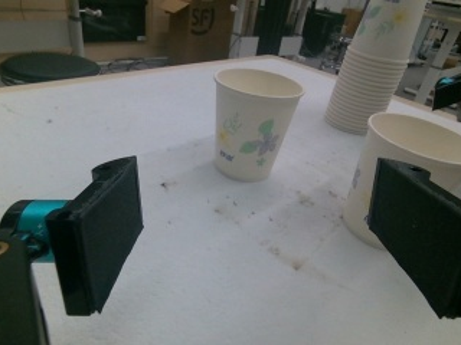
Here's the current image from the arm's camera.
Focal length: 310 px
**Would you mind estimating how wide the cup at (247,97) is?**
approx. 5.8cm

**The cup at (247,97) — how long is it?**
approx. 9.8cm

